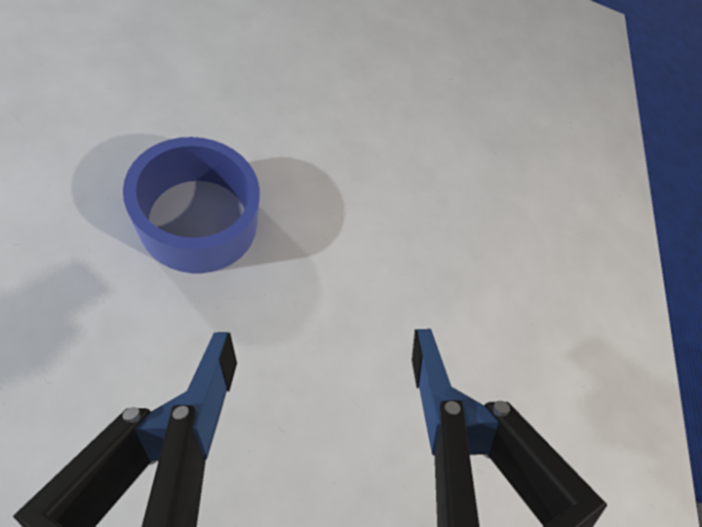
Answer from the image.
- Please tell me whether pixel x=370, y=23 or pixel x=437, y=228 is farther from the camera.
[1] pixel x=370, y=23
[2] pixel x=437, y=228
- 1
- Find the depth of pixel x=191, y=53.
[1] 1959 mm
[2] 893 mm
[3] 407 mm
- 3
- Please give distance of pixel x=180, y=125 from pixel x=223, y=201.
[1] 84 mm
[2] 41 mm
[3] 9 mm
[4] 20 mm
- 1
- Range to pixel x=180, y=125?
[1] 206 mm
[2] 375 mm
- 2
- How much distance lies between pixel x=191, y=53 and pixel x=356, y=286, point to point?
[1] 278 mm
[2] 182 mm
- 1
